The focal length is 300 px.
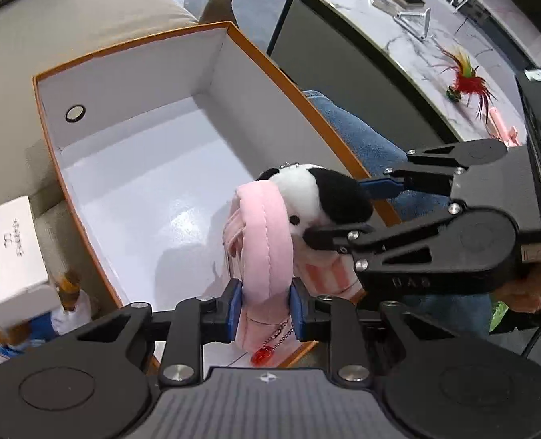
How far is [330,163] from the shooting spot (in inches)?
10.73

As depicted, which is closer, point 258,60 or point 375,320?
point 375,320

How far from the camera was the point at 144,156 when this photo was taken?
0.980 ft

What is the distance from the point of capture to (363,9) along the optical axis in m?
0.63

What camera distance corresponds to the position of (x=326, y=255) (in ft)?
0.70

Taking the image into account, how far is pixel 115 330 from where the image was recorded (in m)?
0.08

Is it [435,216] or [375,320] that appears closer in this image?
[375,320]

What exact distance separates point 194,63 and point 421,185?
27.0 cm

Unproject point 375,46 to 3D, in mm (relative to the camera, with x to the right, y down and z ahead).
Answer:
(244, -400, 576)

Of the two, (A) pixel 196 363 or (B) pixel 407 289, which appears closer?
(A) pixel 196 363

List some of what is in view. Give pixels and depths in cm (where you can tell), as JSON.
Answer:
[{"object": "red charm", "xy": [261, 356]}, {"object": "white case", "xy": [17, 251], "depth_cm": 17.3}, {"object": "pink pouch", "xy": [265, 251], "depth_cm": 13.1}]

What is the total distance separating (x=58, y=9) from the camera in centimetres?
33.5

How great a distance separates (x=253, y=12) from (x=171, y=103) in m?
1.19

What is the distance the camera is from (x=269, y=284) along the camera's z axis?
132mm

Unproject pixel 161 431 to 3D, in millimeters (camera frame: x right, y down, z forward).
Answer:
(-21, 41, 43)

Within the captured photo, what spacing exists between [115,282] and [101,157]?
0.14 metres

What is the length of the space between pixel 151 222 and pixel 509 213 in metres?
0.29

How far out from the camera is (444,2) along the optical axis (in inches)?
51.79
